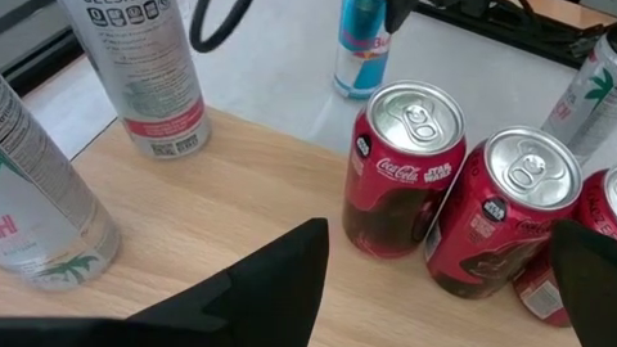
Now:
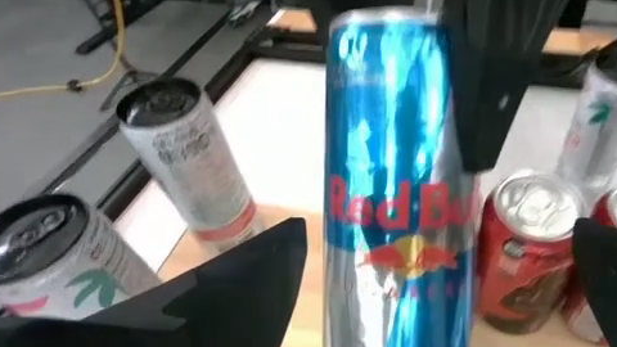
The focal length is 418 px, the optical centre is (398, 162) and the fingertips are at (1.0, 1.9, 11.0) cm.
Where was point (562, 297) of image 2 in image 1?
[522, 269]
